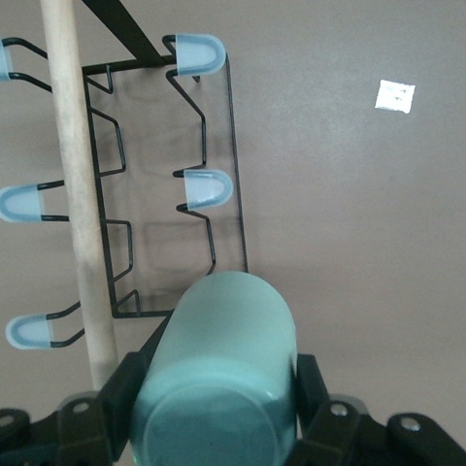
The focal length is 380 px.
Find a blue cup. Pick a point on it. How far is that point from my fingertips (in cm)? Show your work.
Where the fingertips would meet: at (223, 371), depth ≈ 16.4 cm
Blue cup: at (216, 400), depth ≈ 12.0 cm
Ahead = object depth − fingertip depth = 12.0 − 16.4 = -4.4 cm
Right of the fingertips ≈ 0.1 cm
Down from the fingertips ≈ -0.7 cm
Distance = √(ahead² + right² + down²) = √((-4.4)² + 0.1² + (-0.7)²) = 4.5 cm
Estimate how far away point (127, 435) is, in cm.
12.9
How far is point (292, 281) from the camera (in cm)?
35.1
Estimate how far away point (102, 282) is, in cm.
18.0
